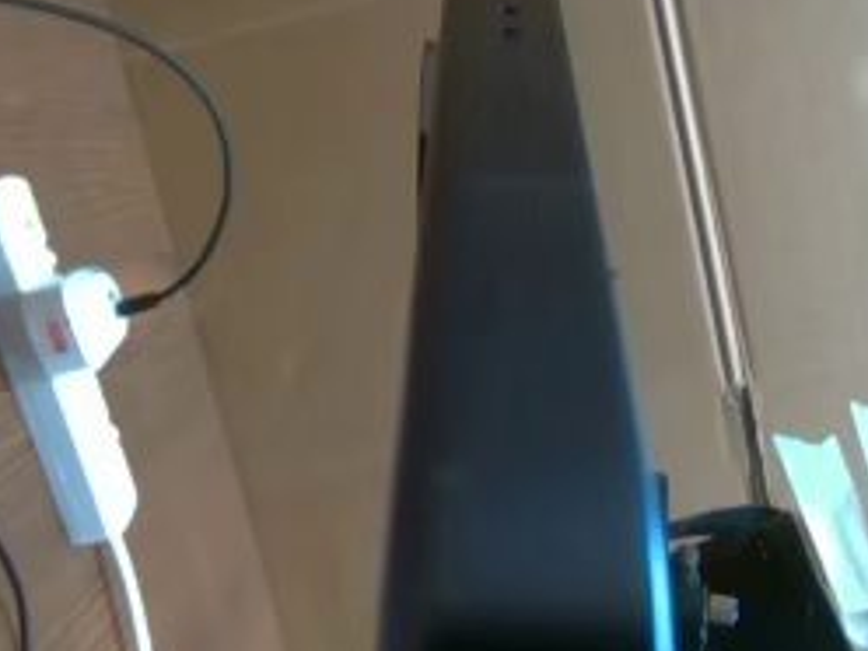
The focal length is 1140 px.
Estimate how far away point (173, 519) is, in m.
0.80
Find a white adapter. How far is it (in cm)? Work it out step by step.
Location: (54, 309)
Opposite edges: (4, 179), (132, 513)
Span in the image = √((132 - 4)² + (513 - 179)²) = 358 px
Actual span ≈ 20.1 cm
Distance = focal length · actual span / span in the image = 1140 · 20.1 / 358 = 64.0 cm
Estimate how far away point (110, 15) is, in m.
0.93
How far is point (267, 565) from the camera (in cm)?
100.6
